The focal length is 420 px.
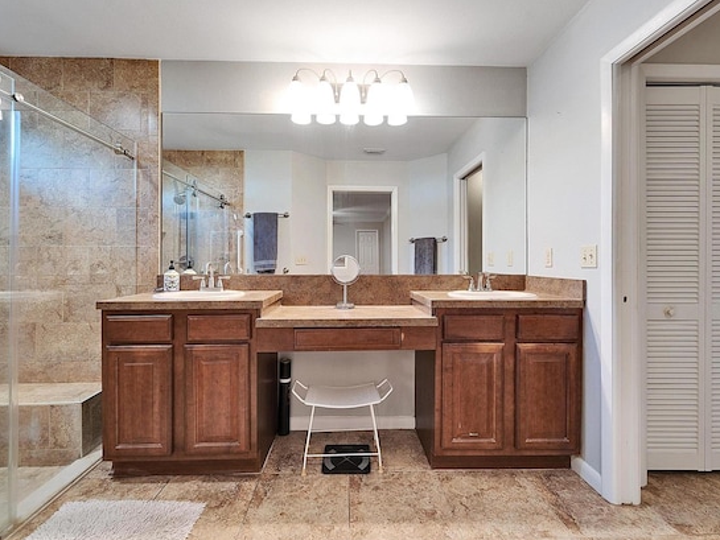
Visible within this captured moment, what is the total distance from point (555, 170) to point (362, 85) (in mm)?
1259

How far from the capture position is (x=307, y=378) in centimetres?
267

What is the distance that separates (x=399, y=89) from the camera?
2.48 m

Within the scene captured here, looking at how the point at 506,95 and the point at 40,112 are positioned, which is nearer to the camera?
the point at 40,112

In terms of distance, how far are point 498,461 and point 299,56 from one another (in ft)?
8.37

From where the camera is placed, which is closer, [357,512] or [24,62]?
[357,512]

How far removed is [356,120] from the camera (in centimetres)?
259

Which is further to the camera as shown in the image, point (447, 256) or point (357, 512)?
point (447, 256)

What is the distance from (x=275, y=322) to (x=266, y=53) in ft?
5.32

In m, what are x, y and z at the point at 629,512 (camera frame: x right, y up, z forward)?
(1.16, -1.04, 1.81)

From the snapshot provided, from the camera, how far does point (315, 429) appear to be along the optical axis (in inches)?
105

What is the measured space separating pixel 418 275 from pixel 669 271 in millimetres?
1314

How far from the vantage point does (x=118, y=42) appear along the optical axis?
2.36 meters

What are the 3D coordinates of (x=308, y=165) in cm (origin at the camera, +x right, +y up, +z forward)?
(-33, 67, 265)

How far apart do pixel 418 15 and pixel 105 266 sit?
7.60 ft

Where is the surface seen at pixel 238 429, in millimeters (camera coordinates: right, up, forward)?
(-596, -783, 2042)

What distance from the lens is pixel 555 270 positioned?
2345mm

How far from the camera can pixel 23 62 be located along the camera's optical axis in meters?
2.54

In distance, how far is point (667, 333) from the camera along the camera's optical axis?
210cm

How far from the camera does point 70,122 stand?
2368 mm

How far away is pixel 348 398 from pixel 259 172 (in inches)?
58.1
